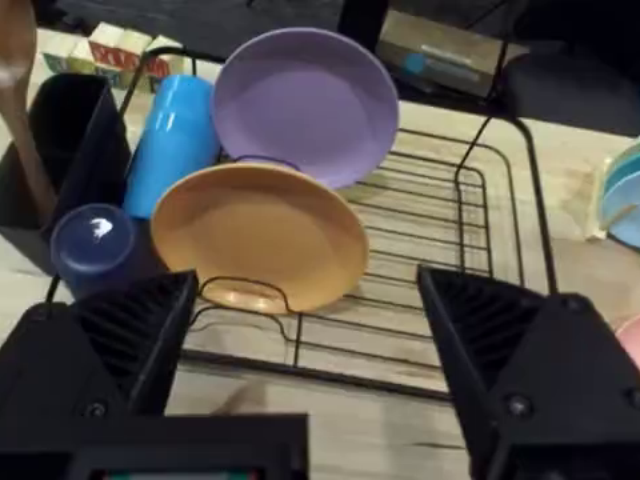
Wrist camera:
Question: What's the distance to the darker blue cup seen at column 95, row 240 from the camera position? I need it in centimetres.
Answer: That's 30.0 centimeters.

Question: How far back from the lens is the upright wooden spoon seen at column 0, row 67? I need it in centimetres.
Answer: About 33.9 centimeters from the camera.

Question: For this image, determine the depth of the orange plate seen at column 258, row 238. I need it in centimetres.
Answer: About 40.9 centimeters from the camera.

Question: what depth is the purple plate seen at column 300, row 99 at
I need it in centimetres.
Answer: 46.3 centimeters, roughly.

